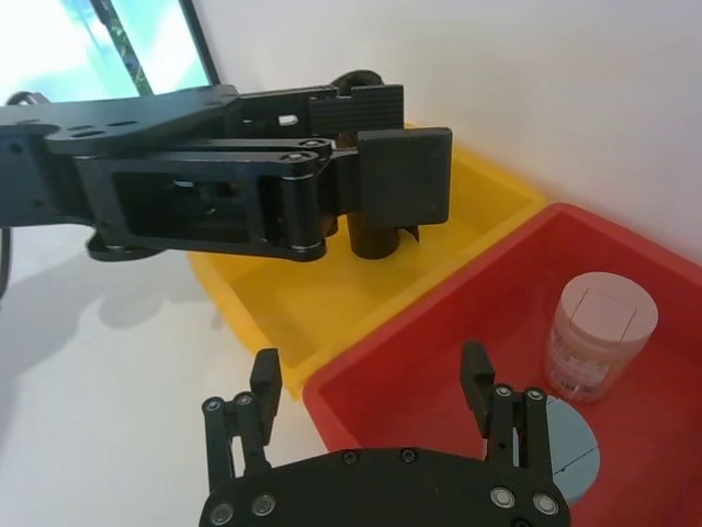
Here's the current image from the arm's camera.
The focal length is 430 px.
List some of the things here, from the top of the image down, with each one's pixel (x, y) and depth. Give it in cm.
1. yellow bin: [312, 312], 37.4 cm
2. pink lidded jar: [602, 321], 23.7 cm
3. red bin: [399, 385], 30.7 cm
4. light blue round lid: [574, 447], 19.3 cm

